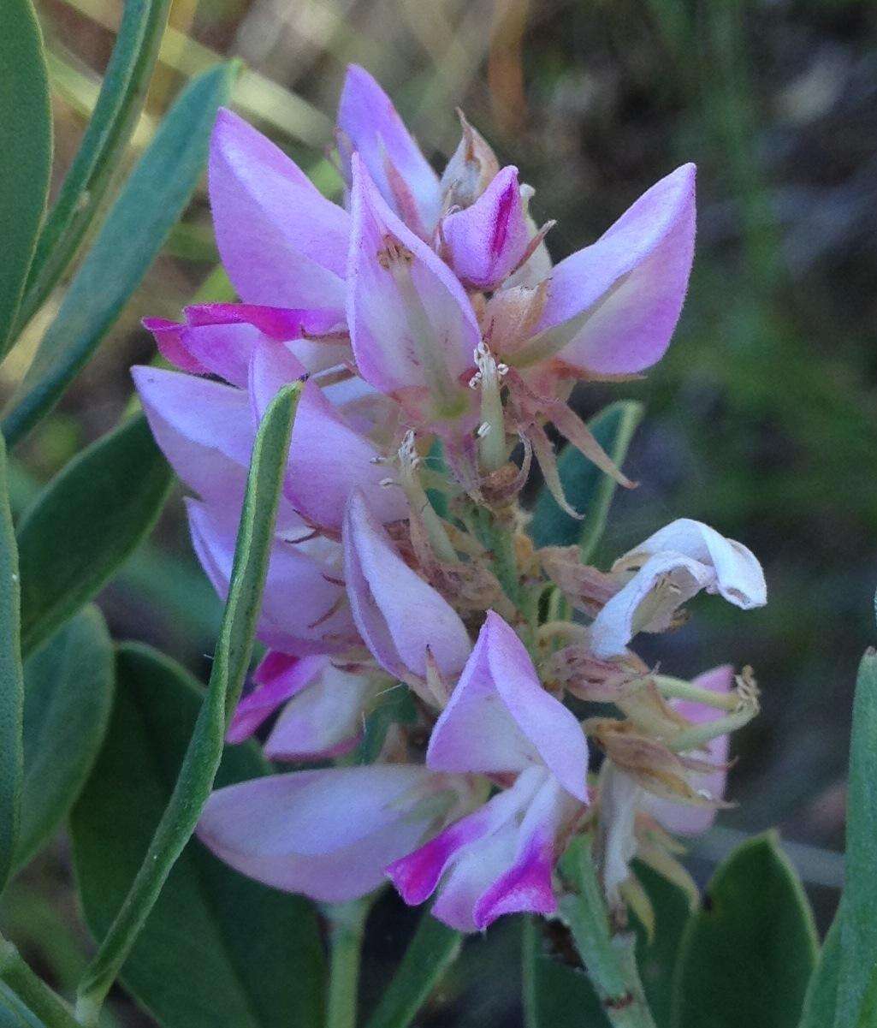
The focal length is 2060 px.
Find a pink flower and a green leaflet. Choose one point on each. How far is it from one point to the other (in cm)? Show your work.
Pink flower: pixel (514, 815), depth: about 9.9 cm
Green leaflet: pixel (210, 706), depth: about 9.1 cm
Difference in the image plane: about 1.5 cm
Depth difference = 9.9 - 9.1 = 0.8 cm
Distance = sqrt(difference in the image plane^2 + depth difference^2) = sqrt(1.5^2 + 0.8^2) = 1.7 cm
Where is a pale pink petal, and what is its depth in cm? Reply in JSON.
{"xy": [405, 305], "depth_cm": 9.6}
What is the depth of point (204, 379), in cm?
10.3
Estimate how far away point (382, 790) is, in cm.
10.4
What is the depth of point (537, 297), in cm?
9.7
